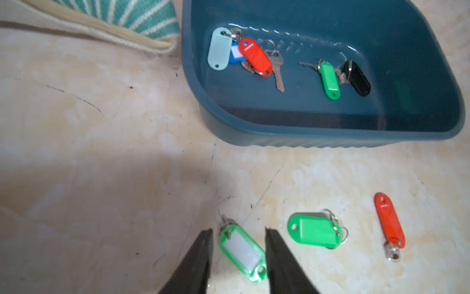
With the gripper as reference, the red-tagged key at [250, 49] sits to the right.
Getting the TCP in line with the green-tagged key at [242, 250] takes 0.4 centimeters to the right and 4.3 centimeters down.
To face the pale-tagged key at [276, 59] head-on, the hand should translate 4.7 centimeters to the right and 8.4 centimeters up.
